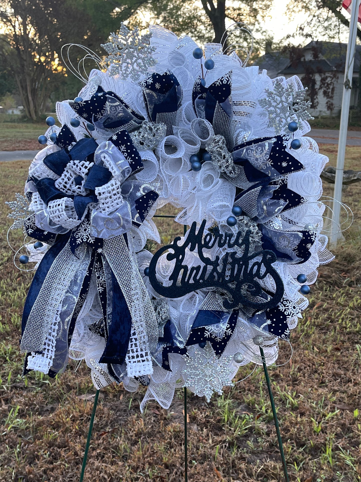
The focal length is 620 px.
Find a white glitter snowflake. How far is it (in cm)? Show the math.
Position in the image: (208, 372)
Endpoints: (194, 351), (221, 394)
Span in pixels = √((221 − 194)² + (394 − 351)²) = 51 px
True span ≈ 9.0 cm
Depth = focal length × true span / span in pixels = 620 × 9.0 / 51 = 109.4 cm
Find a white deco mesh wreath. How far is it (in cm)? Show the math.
Position in the image: (194, 203)
Endpoints: (168, 406), (194, 44)
Span in pixels = √((194 − 168)² + (406 − 44)²) = 363 px
True span ≈ 64.1 cm
Depth = focal length × true span / span in pixels = 620 × 64.1 / 363 = 109.5 cm
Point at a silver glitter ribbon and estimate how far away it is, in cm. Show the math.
Position in the image: (133, 290)
Endpoints: (113, 238), (154, 351)
Span in pixels = √((154 − 113)² + (351 − 238)²) = 120 px
True span ≈ 20.0 cm
Depth = focal length × true span / span in pixels = 620 × 20.0 / 120 = 103.3 cm
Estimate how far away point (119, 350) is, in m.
1.033
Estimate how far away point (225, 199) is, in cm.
109.5
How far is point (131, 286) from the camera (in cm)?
103.7
